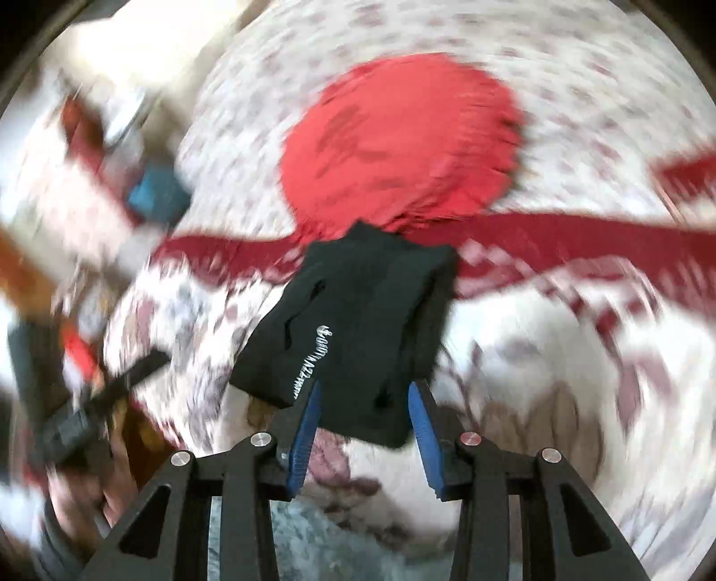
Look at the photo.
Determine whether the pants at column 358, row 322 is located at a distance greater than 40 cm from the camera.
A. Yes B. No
B
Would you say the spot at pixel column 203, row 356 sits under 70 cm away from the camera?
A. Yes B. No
A
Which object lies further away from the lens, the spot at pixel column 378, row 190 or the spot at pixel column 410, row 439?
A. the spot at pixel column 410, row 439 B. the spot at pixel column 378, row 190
B
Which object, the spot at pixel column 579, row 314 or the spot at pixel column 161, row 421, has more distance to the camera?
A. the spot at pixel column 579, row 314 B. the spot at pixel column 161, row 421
B
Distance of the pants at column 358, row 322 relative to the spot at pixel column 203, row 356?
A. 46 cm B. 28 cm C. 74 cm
B
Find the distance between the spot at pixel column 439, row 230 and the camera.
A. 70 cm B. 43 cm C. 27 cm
C
